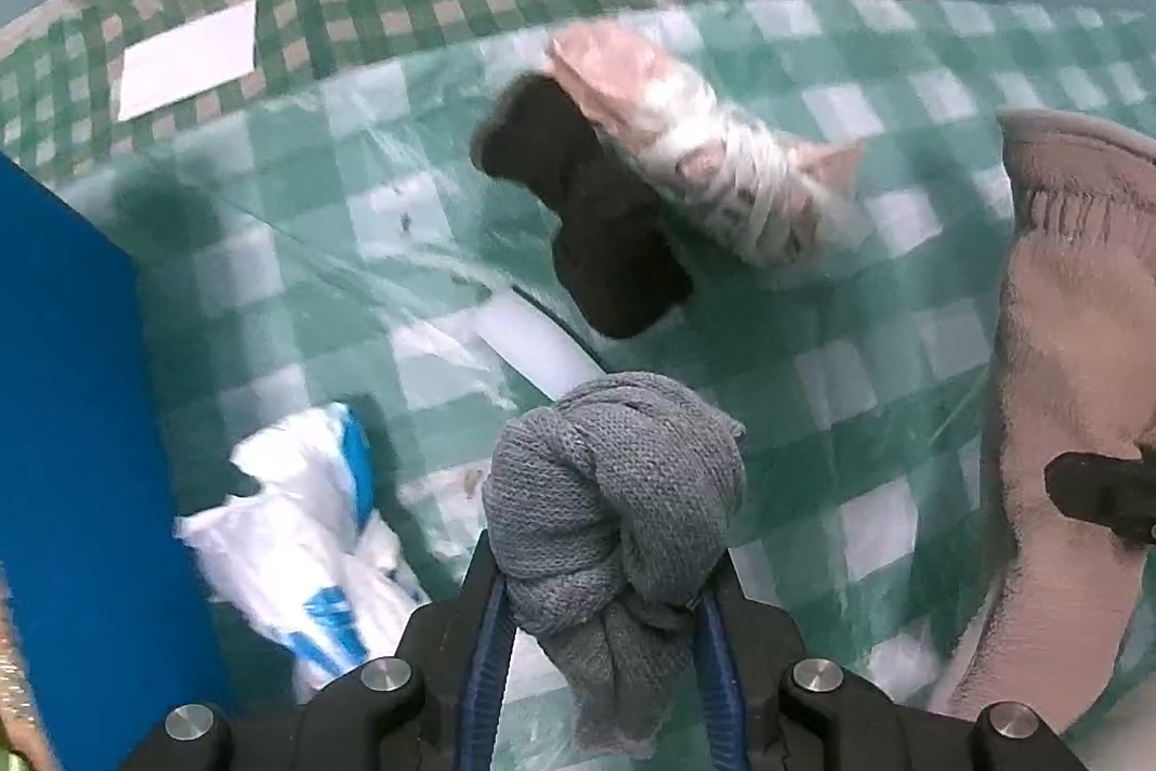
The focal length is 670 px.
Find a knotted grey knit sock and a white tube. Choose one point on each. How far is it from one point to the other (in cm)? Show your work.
Knotted grey knit sock: at (615, 512), depth ≈ 10.1 cm
White tube: at (535, 352), depth ≈ 22.7 cm
Gap across the image ≈ 3.8 cm
Depth gap = 22.7 - 10.1 = 12.6 cm
Straight-line distance = sqrt(gap across the image^2 + depth gap^2) = sqrt(3.8^2 + 12.6^2) = 13.2 cm
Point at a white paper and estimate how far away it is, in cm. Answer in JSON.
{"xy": [186, 57], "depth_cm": 61.3}
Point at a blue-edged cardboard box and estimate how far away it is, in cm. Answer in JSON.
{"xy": [48, 405], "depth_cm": 14.3}
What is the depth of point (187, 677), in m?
0.171
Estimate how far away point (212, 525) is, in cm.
16.7
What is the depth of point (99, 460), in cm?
16.5
